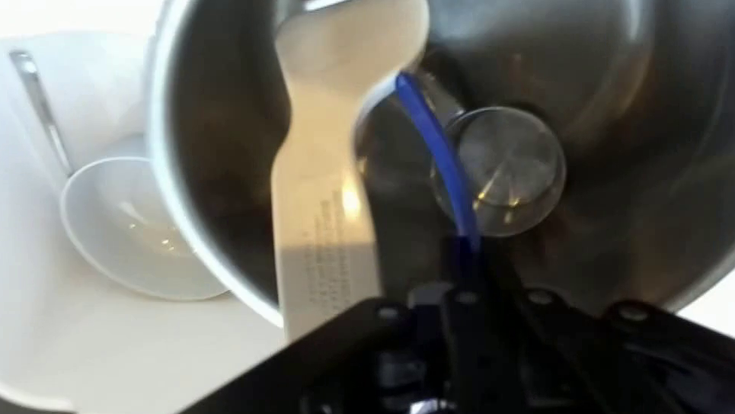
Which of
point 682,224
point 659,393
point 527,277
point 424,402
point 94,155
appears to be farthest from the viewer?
point 94,155

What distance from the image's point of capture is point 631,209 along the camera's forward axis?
7.89 inches

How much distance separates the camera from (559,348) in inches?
4.00

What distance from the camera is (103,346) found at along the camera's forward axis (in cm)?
53.3

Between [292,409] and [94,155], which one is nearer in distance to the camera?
[292,409]

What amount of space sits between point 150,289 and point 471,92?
433 millimetres

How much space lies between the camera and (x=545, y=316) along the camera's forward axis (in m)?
0.120

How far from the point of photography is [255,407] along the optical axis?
0.091 meters

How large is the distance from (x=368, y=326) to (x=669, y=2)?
0.162 m

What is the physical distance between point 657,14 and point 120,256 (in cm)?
50.5

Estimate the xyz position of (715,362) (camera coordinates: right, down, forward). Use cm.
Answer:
(6.5, 2.9, 10.4)

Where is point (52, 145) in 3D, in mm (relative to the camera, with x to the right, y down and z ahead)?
(-299, -58, 530)

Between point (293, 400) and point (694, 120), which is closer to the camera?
point (293, 400)

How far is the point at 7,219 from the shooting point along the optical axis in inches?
19.73

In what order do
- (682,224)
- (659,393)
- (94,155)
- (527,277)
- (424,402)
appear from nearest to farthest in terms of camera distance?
1. (659,393)
2. (424,402)
3. (682,224)
4. (527,277)
5. (94,155)

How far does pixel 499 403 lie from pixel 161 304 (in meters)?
0.538

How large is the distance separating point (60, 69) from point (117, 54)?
0.184ft

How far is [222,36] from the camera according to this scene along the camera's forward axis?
171 millimetres

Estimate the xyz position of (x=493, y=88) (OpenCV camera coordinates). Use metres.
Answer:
(0.054, -0.051, 0.242)

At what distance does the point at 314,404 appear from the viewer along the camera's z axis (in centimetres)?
9.7

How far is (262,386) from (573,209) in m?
0.162

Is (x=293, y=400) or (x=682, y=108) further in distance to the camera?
(x=682, y=108)

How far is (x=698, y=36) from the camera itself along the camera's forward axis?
18.2 centimetres
